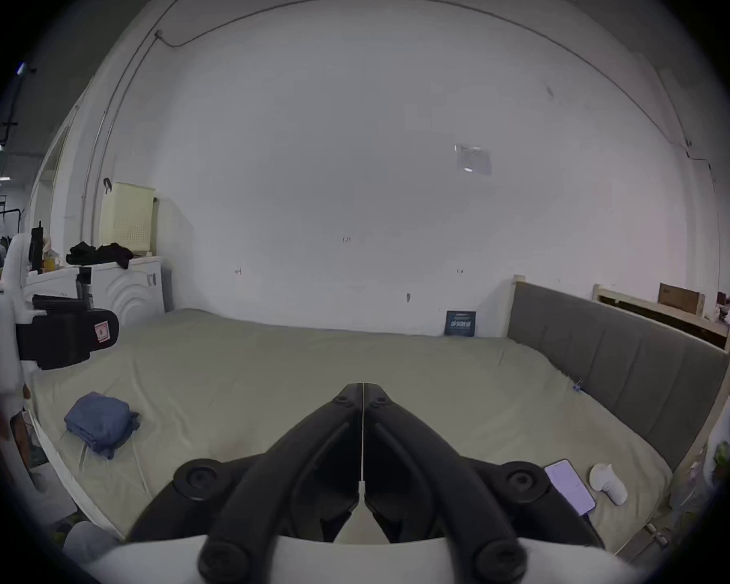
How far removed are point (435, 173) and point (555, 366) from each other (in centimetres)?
106.7

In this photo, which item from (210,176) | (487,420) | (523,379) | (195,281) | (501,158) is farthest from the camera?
(195,281)

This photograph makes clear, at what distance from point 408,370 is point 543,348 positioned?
596mm

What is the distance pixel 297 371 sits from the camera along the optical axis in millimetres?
717

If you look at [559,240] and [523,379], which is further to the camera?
[559,240]

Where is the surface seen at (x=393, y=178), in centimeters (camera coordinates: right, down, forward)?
(14.9, -58.6, 109.1)

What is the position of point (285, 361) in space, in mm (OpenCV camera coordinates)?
(-283, 250, 768)

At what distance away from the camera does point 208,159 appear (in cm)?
110.0

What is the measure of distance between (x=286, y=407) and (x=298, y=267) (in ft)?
2.652

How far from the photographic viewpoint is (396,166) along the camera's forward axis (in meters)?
1.078

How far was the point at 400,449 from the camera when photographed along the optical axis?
0.202 ft

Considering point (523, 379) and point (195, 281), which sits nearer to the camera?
point (523, 379)

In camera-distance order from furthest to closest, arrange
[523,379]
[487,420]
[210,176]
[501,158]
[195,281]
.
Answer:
[195,281] → [210,176] → [501,158] → [523,379] → [487,420]

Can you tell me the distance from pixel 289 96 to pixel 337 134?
45.7 cm

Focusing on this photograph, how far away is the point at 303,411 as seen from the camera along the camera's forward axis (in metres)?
0.521

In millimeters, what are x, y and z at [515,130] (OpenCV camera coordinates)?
(934, -991, 980)

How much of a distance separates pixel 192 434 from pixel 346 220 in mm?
1085

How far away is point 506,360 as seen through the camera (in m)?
0.796

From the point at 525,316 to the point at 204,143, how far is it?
217.2 centimetres

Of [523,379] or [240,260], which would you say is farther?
[240,260]

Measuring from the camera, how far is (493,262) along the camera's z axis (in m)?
1.137

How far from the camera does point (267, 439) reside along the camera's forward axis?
40.9 centimetres

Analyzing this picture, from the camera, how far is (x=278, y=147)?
108.0 cm
